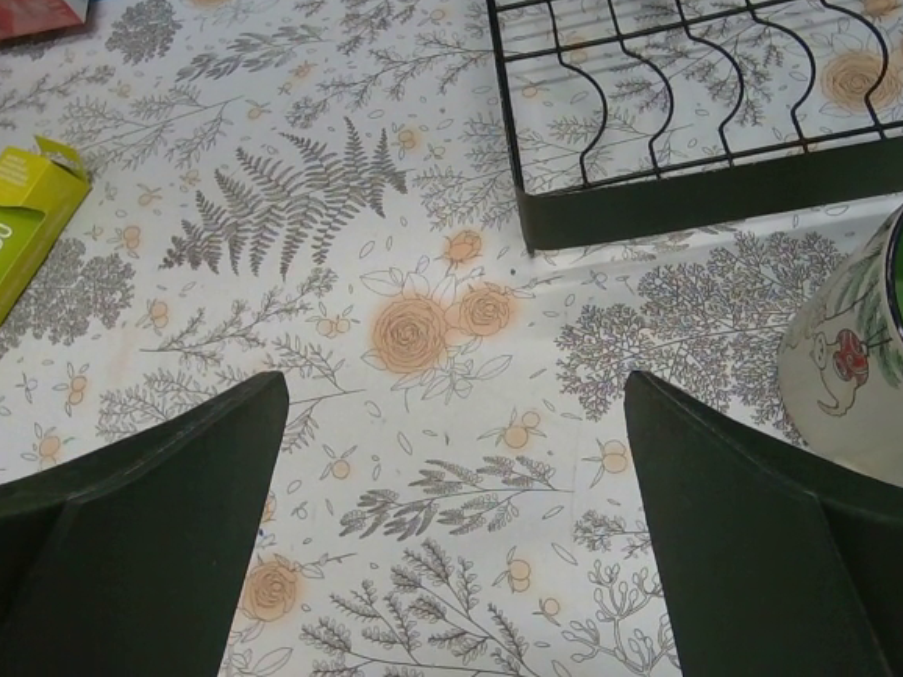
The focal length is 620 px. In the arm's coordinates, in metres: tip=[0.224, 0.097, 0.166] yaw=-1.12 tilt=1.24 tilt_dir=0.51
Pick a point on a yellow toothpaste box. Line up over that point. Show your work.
Yellow toothpaste box: at (11, 222)
Spot straight below the gripper: (514, 462)
Gap right in the picture ≈ -0.300 m
Gap up in the picture ≈ 0.143 m
Picture right, in the arm's axes = (cos(yaw), sin(yaw)) = (cos(-1.12), sin(-1.12)) = (0.436, -0.900)
Picture up, in the arm's axes = (-sin(yaw), cos(yaw)) = (0.900, 0.436)
Move = gap right × picture right + gap up × picture up = -0.300 × (0.436, -0.900) + 0.143 × (0.900, 0.436) = (-0.002, 0.332) m
Target = tip + move = (0.224, 0.097) + (-0.002, 0.332) = (0.222, 0.429) m
Length of the move = √((-0.002)² + 0.332²) = 0.332 m
Lined up before the move (within 0.02 m)? 0.332 ≥ 0.02, so no
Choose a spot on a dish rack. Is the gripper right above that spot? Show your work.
Dish rack: at (786, 133)
Spot straight below the gripper: (514, 462)
Gap right in the picture ≈ 0.150 m
Gap up in the picture ≈ 0.168 m
Picture right, in the arm's axes = (cos(yaw), sin(yaw)) = (cos(-1.12), sin(-1.12)) = (0.436, -0.900)
Picture up, in the arm's axes = (-sin(yaw), cos(yaw)) = (0.900, 0.436)
Move = gap right × picture right + gap up × picture up = 0.150 × (0.436, -0.900) + 0.168 × (0.900, 0.436) = (0.217, -0.062) m
Target = tip + move = (0.224, 0.097) + (0.217, -0.062) = (0.441, 0.035) m
Length of the move = √(0.217² + (-0.062)²) = 0.226 m
Lined up (within 0.02 m)? 0.226 ≥ 0.02, so no
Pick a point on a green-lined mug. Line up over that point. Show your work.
Green-lined mug: at (869, 352)
Spot straight below the gripper: (514, 462)
Gap right in the picture ≈ 0.125 m
Gap up in the picture ≈ 0.023 m
Picture right, in the arm's axes = (cos(yaw), sin(yaw)) = (cos(-1.12), sin(-1.12)) = (0.436, -0.900)
Picture up, in the arm's axes = (-sin(yaw), cos(yaw)) = (0.900, 0.436)
Move = gap right × picture right + gap up × picture up = 0.125 × (0.436, -0.900) + 0.023 × (0.900, 0.436) = (0.075, -0.102) m
Target = tip + move = (0.224, 0.097) + (0.075, -0.102) = (0.299, -0.005) m
Length of the move = √(0.075² + (-0.102)²) = 0.127 m
Lined up before the move (within 0.02 m)? 0.127 ≥ 0.02, so no
